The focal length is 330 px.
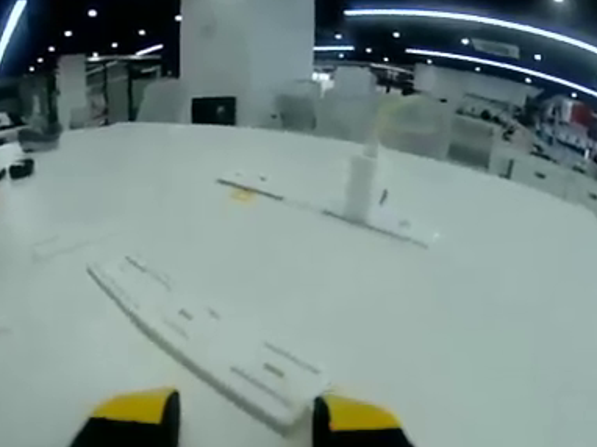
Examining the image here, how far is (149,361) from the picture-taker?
136mm

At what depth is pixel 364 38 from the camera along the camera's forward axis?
4.99 meters

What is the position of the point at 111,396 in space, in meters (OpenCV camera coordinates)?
(-0.079, 0.076, 0.112)

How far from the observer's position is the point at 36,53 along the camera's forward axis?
366.6 cm

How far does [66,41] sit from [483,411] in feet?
20.10

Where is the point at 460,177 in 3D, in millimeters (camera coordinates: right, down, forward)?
(327, -93, 599)

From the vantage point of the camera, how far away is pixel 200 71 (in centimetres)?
301.3

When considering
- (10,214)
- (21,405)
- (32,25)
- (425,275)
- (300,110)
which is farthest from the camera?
(32,25)

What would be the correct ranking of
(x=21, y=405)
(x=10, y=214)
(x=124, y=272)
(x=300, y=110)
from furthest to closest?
1. (x=300, y=110)
2. (x=10, y=214)
3. (x=124, y=272)
4. (x=21, y=405)

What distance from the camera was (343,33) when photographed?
498.7 cm

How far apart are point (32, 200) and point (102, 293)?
0.30m

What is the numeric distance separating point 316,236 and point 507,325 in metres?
0.17

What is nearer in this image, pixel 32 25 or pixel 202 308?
pixel 202 308

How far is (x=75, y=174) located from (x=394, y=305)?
1.756ft

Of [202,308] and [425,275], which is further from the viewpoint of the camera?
[425,275]

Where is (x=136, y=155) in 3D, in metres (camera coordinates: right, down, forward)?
(-0.325, -0.144, 0.605)

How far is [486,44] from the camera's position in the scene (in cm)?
423.2

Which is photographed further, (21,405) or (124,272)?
(124,272)

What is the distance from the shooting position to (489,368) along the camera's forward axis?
5.67 inches

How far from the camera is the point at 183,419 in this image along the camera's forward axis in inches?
4.32

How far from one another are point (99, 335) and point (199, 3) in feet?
11.92

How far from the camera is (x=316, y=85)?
8.388 feet
